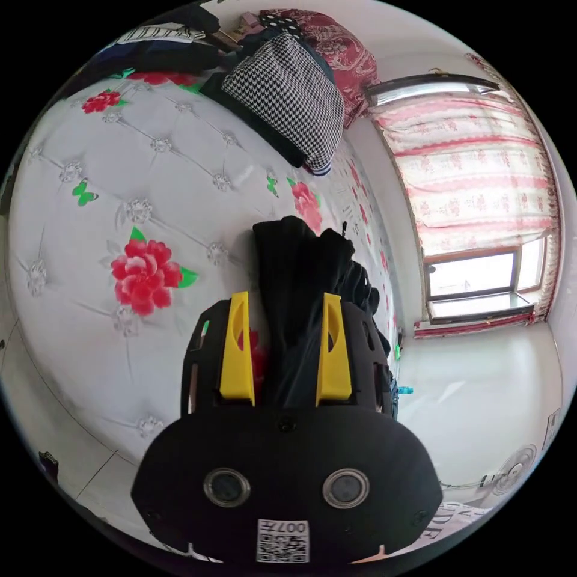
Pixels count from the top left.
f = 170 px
Q: Which one's nearer, the spot at pixel (x=300, y=231) or the spot at pixel (x=338, y=419)?
A: The spot at pixel (x=338, y=419)
Q: Which one's nearer, the spot at pixel (x=389, y=189) or the spot at pixel (x=421, y=310)?
A: The spot at pixel (x=389, y=189)
Q: Which one's nearer, the spot at pixel (x=271, y=329) or the spot at pixel (x=312, y=143)?
A: The spot at pixel (x=271, y=329)
Q: How far away does the spot at pixel (x=406, y=265) sit from the point where this was shot (inches)?
A: 72.3in
Q: Now find how far the spot at pixel (x=338, y=419) is from the spot at pixel (x=271, y=329). I need it in inches.
A: 9.2in
Q: How far off is the spot at pixel (x=312, y=143) from the spot at pixel (x=421, y=310) (inches)?
A: 101.0in
Q: How far are the spot at pixel (x=300, y=231) and the spot at pixel (x=406, y=265) from each other (inches)?
A: 83.5in
